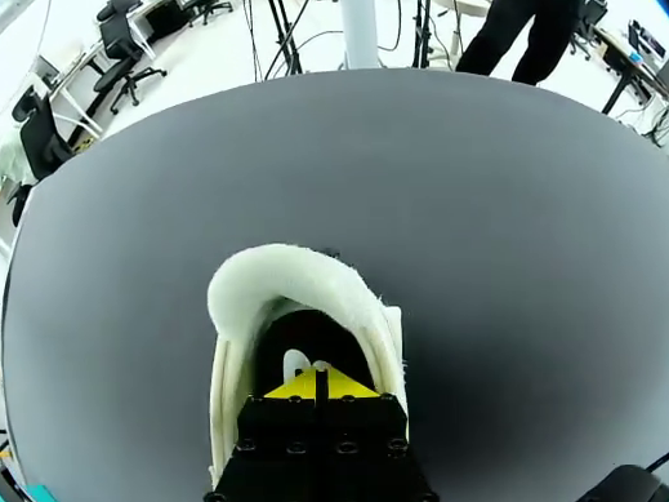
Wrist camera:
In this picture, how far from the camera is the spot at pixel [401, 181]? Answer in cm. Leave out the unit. 21.0
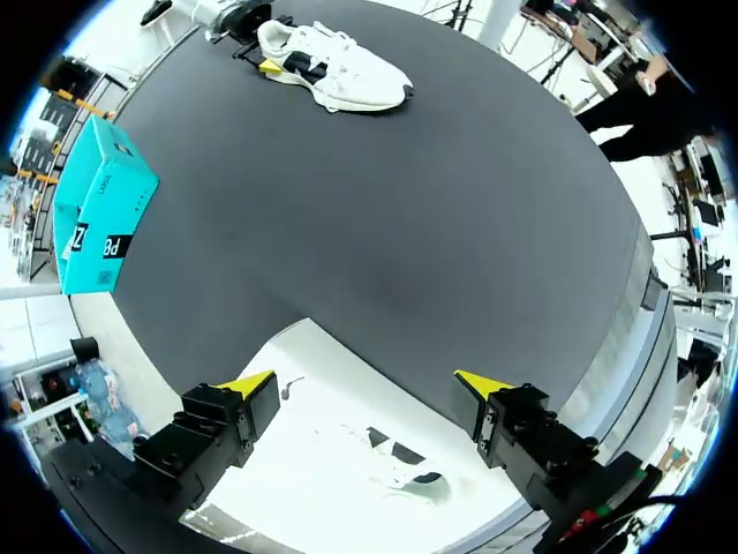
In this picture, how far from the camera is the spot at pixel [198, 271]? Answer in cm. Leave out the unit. 31.9
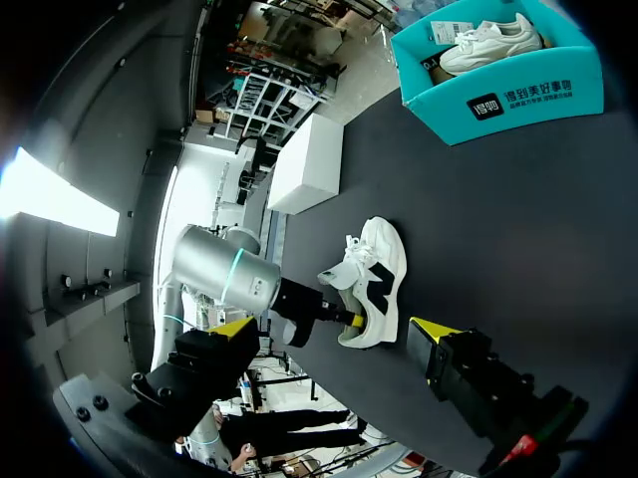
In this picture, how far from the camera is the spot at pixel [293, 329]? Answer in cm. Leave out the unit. 33.9
